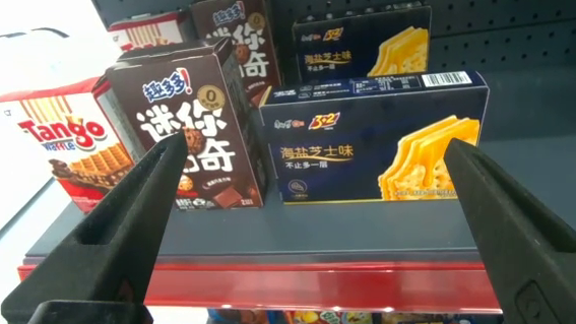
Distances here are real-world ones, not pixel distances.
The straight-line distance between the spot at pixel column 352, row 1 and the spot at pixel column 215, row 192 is 29.1cm.
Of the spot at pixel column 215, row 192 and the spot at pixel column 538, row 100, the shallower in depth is the spot at pixel column 215, row 192.
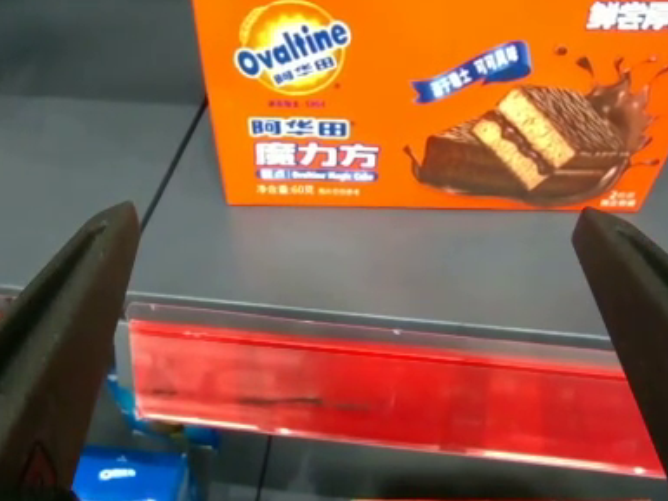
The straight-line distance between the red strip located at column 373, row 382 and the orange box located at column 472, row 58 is 13.3cm.
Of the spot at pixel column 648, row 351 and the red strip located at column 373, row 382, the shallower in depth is the spot at pixel column 648, row 351.
